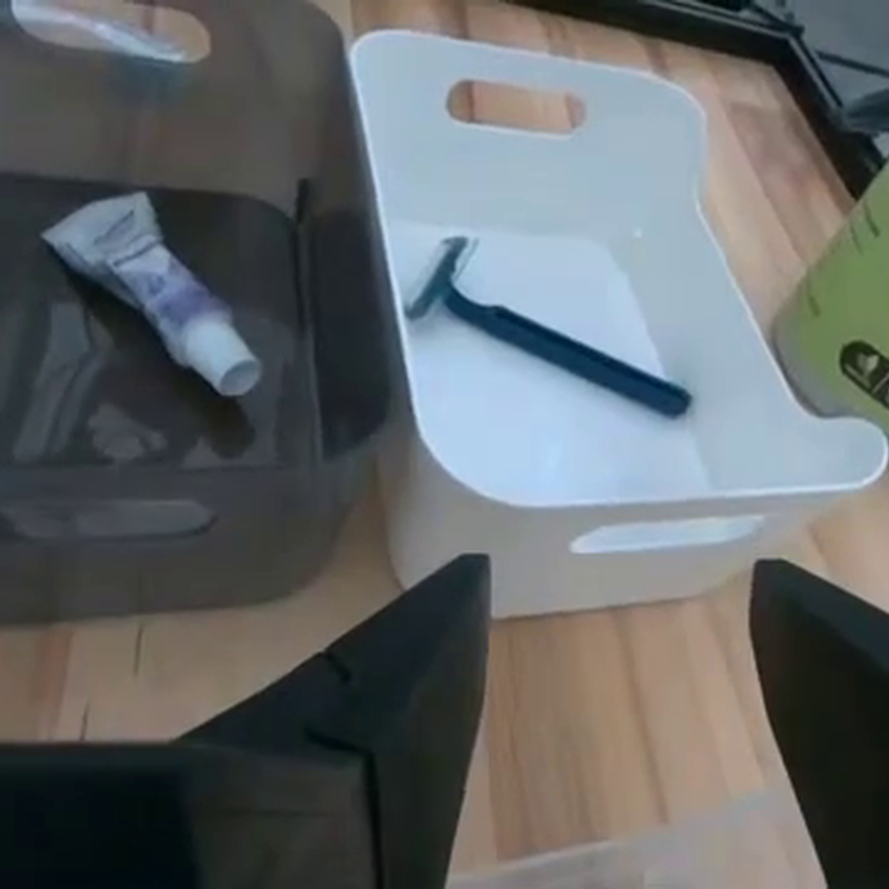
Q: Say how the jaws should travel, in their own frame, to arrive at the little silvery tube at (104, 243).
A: left: 16.1 cm; up: 2.7 cm; forward: 17.3 cm
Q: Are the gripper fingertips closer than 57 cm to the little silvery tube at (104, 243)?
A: yep
